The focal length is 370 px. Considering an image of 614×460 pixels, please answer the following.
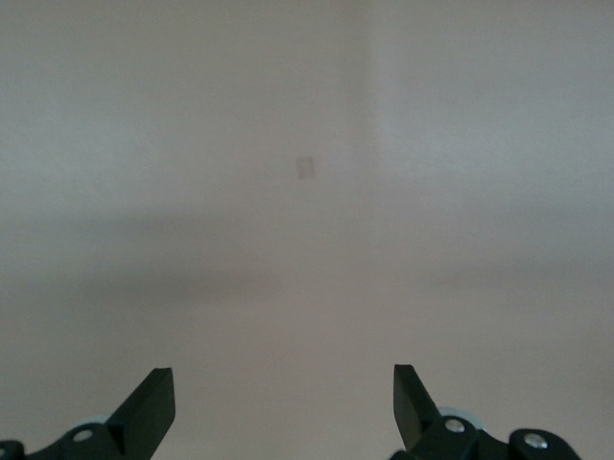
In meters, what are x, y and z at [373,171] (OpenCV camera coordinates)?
(0.089, -0.088, 0.521)

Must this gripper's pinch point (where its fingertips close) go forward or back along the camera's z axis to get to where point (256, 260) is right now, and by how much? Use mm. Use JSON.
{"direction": "forward", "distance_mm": 371}

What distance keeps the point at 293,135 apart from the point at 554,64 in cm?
37.2

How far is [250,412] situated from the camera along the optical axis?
0.571 metres

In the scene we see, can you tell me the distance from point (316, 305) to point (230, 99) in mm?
313

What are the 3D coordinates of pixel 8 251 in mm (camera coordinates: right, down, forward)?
(-426, 25, 520)

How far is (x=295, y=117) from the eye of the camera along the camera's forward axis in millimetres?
506

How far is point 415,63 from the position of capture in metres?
0.501

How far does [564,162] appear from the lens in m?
0.527

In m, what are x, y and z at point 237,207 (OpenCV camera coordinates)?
(-0.102, -0.037, 0.523)

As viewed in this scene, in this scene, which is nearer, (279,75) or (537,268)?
(279,75)

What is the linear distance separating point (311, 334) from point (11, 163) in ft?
1.575

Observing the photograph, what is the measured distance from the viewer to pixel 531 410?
0.586m

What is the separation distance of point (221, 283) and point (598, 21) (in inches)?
24.83

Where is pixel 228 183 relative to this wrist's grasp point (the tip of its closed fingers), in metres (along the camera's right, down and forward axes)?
(-0.102, -0.133, 0.353)

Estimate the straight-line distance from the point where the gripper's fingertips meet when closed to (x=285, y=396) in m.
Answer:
0.447

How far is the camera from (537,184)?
0.531 meters

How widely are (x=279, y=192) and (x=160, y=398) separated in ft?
1.320

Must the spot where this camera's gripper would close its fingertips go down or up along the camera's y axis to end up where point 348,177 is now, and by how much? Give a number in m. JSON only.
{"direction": "up", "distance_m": 0.141}

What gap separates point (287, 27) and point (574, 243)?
0.514 meters

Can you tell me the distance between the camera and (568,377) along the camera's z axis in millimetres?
578

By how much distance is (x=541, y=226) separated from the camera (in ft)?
1.773

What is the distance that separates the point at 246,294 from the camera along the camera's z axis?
54.2 centimetres

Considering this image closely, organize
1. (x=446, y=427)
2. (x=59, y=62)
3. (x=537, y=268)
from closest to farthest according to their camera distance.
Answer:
(x=446, y=427) < (x=59, y=62) < (x=537, y=268)

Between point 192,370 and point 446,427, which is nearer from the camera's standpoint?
point 446,427

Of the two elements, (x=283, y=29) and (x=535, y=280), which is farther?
(x=535, y=280)

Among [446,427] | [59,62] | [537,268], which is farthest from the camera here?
[537,268]
